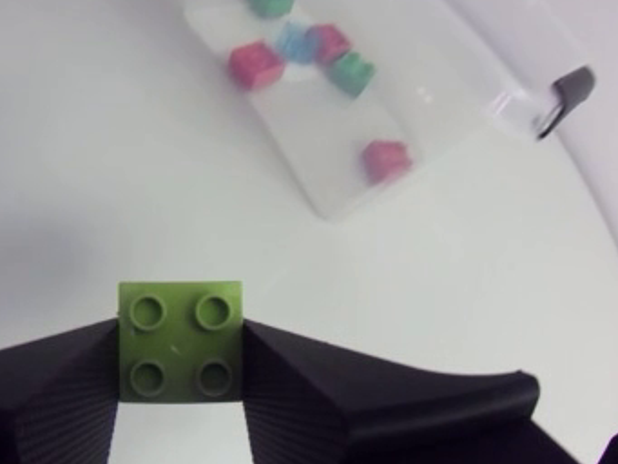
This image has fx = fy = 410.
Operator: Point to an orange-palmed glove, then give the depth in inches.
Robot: not in frame
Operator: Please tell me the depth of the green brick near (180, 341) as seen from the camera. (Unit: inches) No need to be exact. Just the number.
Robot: 4
